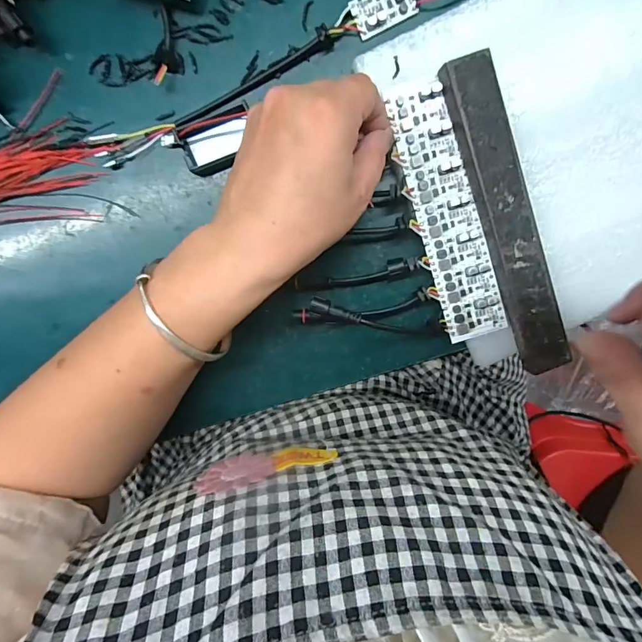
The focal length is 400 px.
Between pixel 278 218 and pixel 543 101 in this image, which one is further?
pixel 543 101

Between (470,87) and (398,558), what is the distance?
25.5 cm

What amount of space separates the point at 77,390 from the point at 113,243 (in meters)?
0.121

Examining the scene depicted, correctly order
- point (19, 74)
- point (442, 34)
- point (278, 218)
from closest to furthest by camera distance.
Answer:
point (278, 218) → point (442, 34) → point (19, 74)

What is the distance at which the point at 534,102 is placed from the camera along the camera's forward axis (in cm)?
24.7

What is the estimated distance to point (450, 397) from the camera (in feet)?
1.194

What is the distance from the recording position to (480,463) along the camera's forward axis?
223 millimetres

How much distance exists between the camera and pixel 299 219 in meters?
0.193

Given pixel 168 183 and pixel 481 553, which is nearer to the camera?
pixel 481 553

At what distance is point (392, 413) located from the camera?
0.272m

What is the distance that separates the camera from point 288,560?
0.160 m

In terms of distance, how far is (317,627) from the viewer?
14.5 cm

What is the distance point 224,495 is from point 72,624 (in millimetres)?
67

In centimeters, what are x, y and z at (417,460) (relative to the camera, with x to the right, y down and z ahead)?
(5.3, 7.6, 21.6)

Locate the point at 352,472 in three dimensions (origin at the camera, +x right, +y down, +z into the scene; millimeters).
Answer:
(16, 76, 201)

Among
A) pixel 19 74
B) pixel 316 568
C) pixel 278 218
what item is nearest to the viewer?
pixel 316 568

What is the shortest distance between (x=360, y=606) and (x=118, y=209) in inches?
11.12

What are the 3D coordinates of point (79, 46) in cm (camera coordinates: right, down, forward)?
(-15.7, -18.0, 26.8)

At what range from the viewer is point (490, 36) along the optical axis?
0.788 feet

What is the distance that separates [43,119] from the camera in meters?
0.278

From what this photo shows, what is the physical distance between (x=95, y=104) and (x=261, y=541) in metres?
0.288

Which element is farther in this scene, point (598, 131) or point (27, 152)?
point (27, 152)

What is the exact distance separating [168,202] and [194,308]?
0.402 ft
